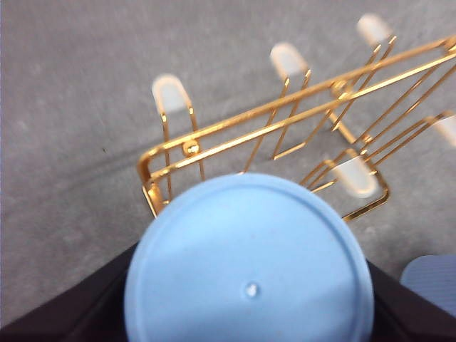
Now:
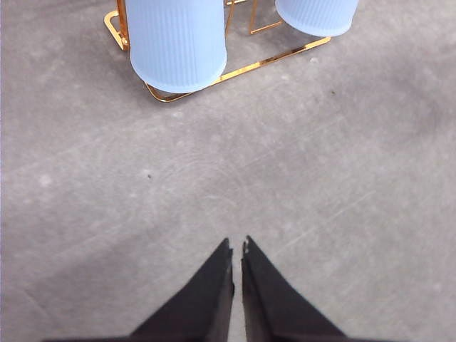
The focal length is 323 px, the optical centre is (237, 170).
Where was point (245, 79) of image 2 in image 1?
hidden
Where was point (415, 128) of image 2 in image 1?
out of view
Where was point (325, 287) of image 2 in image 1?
out of view
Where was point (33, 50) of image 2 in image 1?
[66, 230]
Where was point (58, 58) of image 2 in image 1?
[92, 239]
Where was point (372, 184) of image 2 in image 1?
out of view
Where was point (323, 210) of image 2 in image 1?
out of view
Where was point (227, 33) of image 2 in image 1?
hidden
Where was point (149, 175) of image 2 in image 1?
out of view
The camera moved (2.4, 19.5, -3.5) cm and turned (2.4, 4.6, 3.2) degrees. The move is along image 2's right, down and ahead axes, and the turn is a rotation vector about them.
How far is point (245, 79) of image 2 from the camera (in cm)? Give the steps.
In image 1: hidden, so can't triangulate
Estimated depth: about 34.7 cm
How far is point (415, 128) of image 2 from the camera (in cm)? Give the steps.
In image 1: out of view, so can't triangulate
Estimated depth: about 35.2 cm
